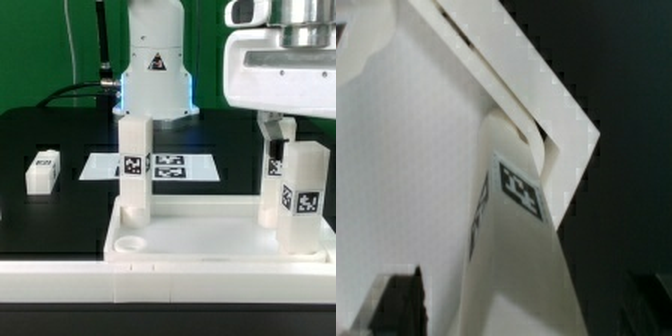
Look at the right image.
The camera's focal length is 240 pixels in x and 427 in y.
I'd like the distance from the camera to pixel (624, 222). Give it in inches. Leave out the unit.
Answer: 8.4
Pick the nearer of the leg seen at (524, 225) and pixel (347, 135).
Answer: leg seen at (524, 225)
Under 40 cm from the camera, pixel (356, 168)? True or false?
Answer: True
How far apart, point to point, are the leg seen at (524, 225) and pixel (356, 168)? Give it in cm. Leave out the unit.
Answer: 15.3
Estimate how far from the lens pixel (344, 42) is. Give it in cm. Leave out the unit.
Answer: 10.4
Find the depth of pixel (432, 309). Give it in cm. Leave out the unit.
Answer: 21.2
